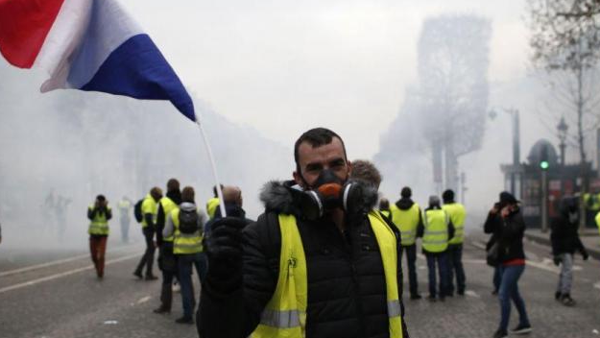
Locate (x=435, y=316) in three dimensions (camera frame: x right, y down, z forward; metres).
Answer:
(1.70, 1.85, 8.28)

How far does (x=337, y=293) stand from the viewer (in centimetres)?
223

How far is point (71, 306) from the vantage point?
29.6 ft

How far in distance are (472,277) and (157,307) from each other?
6219 millimetres

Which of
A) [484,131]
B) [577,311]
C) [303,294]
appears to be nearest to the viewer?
[303,294]

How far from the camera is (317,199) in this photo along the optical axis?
84.4 inches

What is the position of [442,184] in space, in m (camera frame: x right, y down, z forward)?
(10.81, 1.21, 50.37)

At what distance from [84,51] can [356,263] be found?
1773 mm

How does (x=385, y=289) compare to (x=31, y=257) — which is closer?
(x=385, y=289)

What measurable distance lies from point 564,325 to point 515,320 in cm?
58

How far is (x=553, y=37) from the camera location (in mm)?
19864

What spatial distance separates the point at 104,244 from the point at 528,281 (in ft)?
25.0

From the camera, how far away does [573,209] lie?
30.5 ft

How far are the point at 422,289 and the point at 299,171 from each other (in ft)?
29.7

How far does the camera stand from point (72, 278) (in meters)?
12.2

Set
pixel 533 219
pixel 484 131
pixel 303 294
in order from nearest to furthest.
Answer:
pixel 303 294 → pixel 533 219 → pixel 484 131

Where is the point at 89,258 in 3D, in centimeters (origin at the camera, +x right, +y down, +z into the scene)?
(-529, 226, 1667)

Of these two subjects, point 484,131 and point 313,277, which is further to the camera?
point 484,131

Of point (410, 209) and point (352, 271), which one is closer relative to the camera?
point (352, 271)

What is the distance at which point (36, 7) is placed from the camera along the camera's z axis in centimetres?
319

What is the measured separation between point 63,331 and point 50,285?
4191 mm

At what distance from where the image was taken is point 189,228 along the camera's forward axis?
25.7 feet

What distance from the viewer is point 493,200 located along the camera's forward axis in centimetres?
5715
